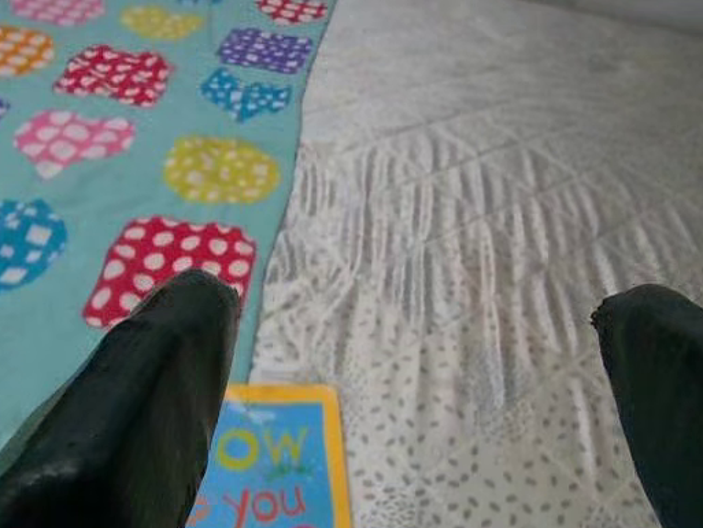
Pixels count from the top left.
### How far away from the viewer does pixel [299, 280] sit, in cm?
It's about 55.6 cm away.

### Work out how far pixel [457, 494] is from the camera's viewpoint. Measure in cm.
Looks like 41.7 cm.

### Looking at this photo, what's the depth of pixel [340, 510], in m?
0.394 m.

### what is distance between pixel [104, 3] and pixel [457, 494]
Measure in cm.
approx 90.1 cm

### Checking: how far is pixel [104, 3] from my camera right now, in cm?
Depth: 90.8 cm.

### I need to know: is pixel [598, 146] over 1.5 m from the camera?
No

